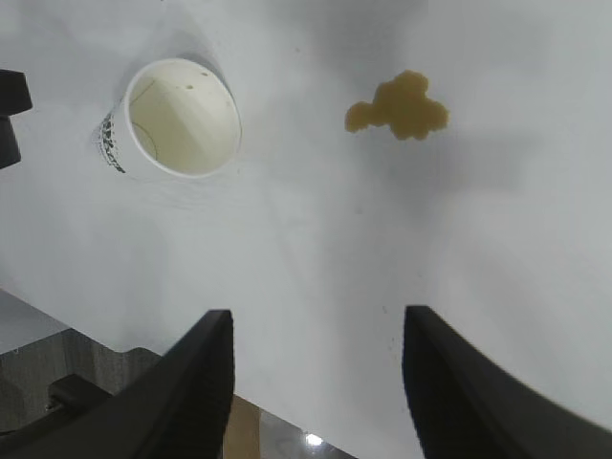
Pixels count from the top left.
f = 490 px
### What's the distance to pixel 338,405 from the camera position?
34.7 cm

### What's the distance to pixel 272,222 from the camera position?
35.8 cm

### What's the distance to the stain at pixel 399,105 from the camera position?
29.6 cm

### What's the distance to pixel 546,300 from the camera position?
26.6 cm

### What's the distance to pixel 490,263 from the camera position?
28.0 cm

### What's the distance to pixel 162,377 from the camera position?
8.7 cm

